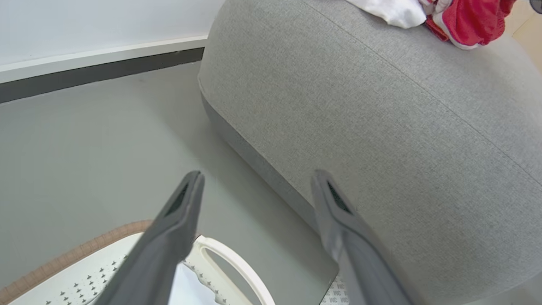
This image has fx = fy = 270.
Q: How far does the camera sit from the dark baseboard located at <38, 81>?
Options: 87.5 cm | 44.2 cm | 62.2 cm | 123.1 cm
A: 44.2 cm
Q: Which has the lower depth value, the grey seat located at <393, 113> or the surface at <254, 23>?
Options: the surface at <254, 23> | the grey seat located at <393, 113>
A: the grey seat located at <393, 113>
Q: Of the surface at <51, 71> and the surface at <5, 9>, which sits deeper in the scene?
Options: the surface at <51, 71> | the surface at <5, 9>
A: the surface at <51, 71>
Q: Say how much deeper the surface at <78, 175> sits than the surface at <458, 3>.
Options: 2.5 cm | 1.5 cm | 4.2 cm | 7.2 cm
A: 7.2 cm
